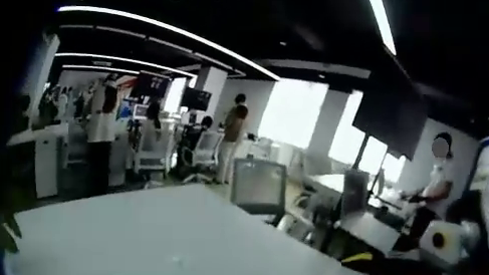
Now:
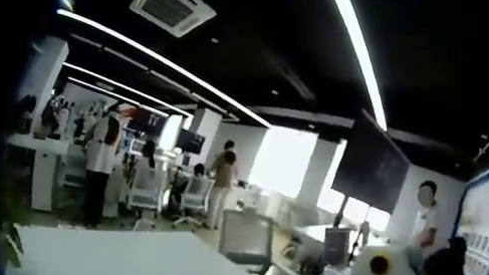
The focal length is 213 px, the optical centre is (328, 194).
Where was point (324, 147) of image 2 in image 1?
[335, 97]
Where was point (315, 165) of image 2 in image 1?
[326, 116]
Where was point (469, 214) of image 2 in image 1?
[484, 171]
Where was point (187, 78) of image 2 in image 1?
[188, 39]
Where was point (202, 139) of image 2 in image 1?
[208, 95]
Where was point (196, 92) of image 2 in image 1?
[199, 52]
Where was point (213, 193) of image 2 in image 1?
[222, 147]
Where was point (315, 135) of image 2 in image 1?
[326, 86]
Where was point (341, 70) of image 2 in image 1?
[353, 20]
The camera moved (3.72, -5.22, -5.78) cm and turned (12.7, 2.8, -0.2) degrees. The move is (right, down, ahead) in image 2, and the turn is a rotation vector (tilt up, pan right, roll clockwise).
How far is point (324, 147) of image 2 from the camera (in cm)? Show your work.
Same point in image 1: (335, 97)
Lens distortion: too large to triangulate
Depth by eye ≈ 488.1 cm
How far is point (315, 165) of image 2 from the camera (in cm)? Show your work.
Same point in image 1: (326, 116)
Lens distortion: small
Without the rotation = (326, 116) rotated by (-12.7, -2.8, 0.2) degrees = (316, 166)
Disparity in x = 316 - 315 = 1 px, too small to triangulate
Depth by eye ≈ 485.7 cm
